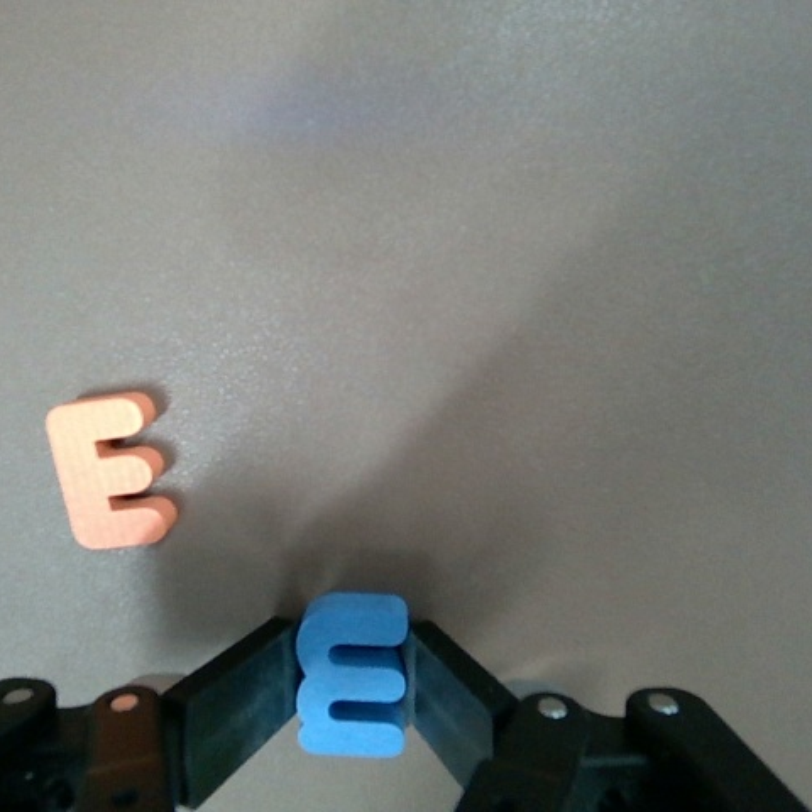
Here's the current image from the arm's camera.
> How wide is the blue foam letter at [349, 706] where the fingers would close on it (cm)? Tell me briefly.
2.1cm
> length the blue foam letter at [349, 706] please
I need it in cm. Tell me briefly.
About 3.6cm.
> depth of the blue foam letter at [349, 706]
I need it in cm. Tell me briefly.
The depth is 14.6cm.
